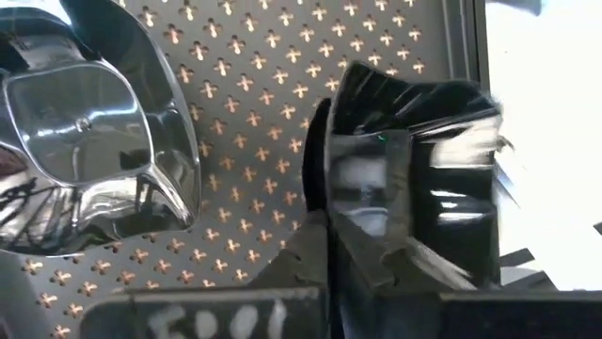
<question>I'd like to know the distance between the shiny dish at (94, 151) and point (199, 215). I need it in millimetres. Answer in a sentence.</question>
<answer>The distance of the shiny dish at (94, 151) from point (199, 215) is about 53 mm.</answer>
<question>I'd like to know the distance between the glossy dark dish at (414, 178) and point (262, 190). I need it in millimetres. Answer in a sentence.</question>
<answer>The distance of the glossy dark dish at (414, 178) from point (262, 190) is about 70 mm.</answer>
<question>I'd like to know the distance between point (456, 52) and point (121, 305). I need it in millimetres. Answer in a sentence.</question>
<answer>The distance of point (456, 52) from point (121, 305) is about 177 mm.</answer>
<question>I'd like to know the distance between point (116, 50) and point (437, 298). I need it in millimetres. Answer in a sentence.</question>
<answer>The distance of point (116, 50) from point (437, 298) is about 108 mm.</answer>
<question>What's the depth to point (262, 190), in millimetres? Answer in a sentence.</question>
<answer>The camera is separated from point (262, 190) by 145 mm.</answer>
